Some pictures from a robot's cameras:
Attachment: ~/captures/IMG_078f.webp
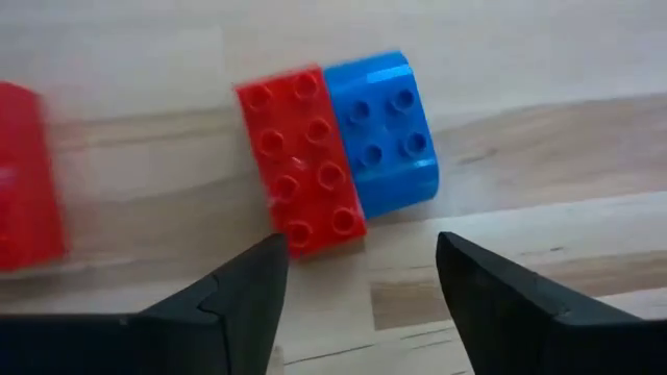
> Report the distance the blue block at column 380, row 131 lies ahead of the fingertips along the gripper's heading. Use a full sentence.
The blue block at column 380, row 131 lies ahead of the gripper tips, along the gripper axis, by 1.8 centimetres.
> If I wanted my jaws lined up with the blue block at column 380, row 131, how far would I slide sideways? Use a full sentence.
The off-center distance of the blue block at column 380, row 131 from the gripper centerline is 0.5 centimetres to the right.
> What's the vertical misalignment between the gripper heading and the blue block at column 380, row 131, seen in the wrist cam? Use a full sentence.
Seen from the wrist camera, the blue block at column 380, row 131 sits off the gripper axis vertically, at 3.5 centimetres up.
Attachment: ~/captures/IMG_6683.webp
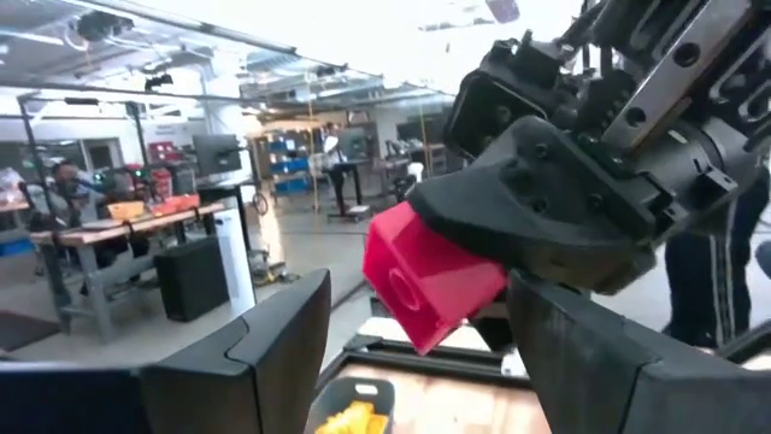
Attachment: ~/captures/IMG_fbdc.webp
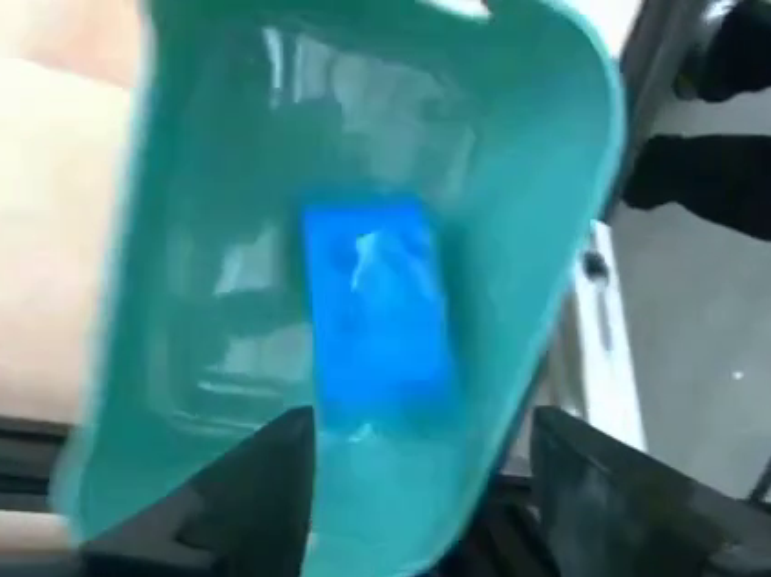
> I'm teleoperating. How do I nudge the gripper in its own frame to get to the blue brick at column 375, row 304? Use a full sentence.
Getting the fingertips onto the blue brick at column 375, row 304 requires moving 1.0 centimetres to the left, 0.8 centimetres up and 5.8 centimetres forward.
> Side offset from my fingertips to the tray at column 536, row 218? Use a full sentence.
Laterally, the tray at column 536, row 218 lies away from the gripper tips by 3.2 centimetres to the right.
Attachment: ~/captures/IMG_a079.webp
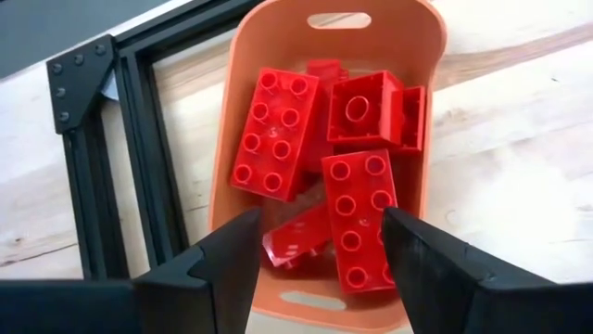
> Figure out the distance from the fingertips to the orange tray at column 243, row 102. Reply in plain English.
Straight-line range from the fingertips to the orange tray at column 243, row 102: 8.8 centimetres.
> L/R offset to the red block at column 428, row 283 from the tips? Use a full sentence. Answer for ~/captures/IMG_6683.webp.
Taken left-right from the claw, the red block at column 428, row 283 is located 0.1 centimetres to the right.
